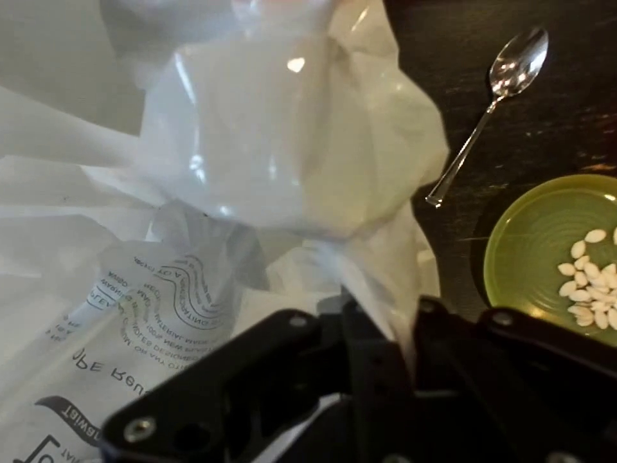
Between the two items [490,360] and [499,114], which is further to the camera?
[499,114]

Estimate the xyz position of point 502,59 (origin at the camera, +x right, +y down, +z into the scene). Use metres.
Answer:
(0.195, -0.173, 0.487)

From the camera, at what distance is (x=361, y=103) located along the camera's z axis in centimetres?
12.4

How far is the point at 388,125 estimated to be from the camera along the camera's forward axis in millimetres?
123

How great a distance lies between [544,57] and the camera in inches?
18.85

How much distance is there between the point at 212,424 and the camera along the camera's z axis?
87mm

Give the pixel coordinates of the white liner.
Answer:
[268, 148]

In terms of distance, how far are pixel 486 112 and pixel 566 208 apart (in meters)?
0.130

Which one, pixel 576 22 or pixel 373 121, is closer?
pixel 373 121

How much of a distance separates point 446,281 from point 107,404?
16.87 inches

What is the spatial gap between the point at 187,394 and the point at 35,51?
21.74 inches

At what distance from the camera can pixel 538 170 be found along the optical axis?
0.508 metres

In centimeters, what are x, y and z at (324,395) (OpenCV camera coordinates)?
(0.4, 4.4, 12.7)

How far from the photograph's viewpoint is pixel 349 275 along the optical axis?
12.9 cm

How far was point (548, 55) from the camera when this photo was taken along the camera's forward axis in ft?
1.617

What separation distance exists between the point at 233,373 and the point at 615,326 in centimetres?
53.7

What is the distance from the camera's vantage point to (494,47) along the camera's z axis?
1.627 feet

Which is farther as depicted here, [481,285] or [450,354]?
[481,285]
